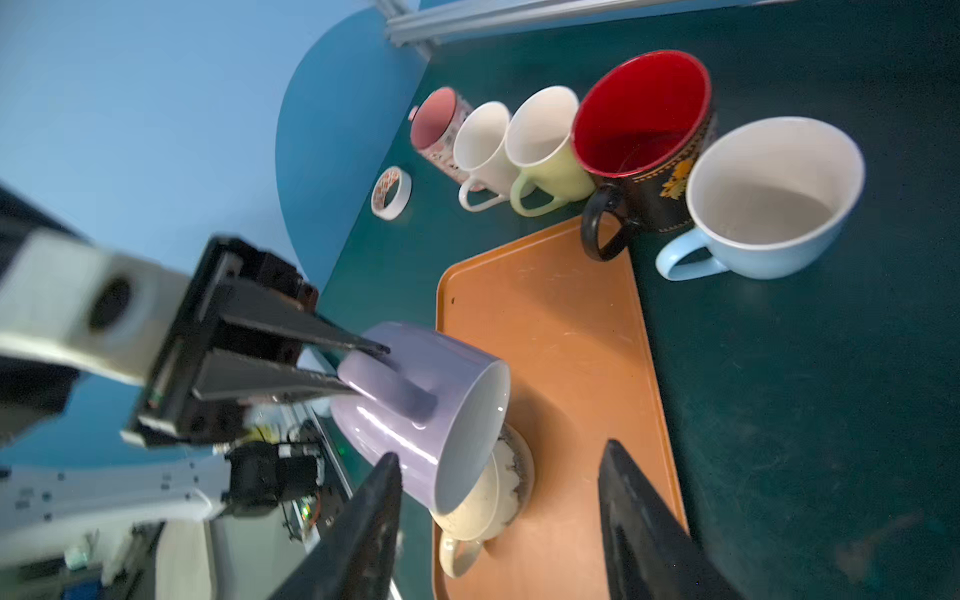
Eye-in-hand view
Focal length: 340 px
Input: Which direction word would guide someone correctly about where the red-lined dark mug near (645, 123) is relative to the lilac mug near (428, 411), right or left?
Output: Right
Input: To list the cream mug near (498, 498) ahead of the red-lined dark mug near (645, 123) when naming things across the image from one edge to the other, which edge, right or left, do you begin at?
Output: Left
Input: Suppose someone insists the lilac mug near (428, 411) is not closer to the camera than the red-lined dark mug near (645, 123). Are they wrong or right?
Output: Wrong
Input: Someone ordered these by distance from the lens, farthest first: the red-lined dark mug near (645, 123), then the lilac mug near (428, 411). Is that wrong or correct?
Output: Correct
